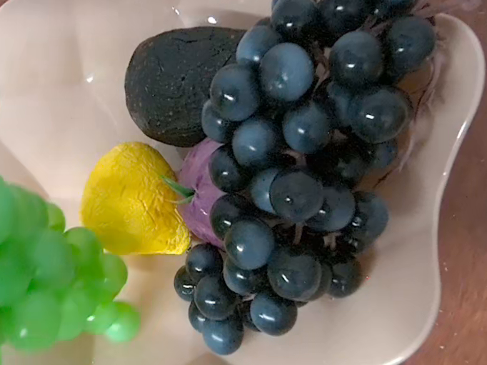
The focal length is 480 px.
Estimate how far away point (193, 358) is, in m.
0.231
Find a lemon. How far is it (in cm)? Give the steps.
Location: (131, 201)
Edge pixels: (115, 147), (143, 253)
Size in pixels = sqrt((143 - 115)^2 + (253 - 147)^2) = 110 px
True size: about 5.2 cm
Depth = focal length * true size / size in pixels = 480 * 5.2 / 110 = 22.7 cm
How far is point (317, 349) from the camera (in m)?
0.197
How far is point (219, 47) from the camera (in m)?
0.225
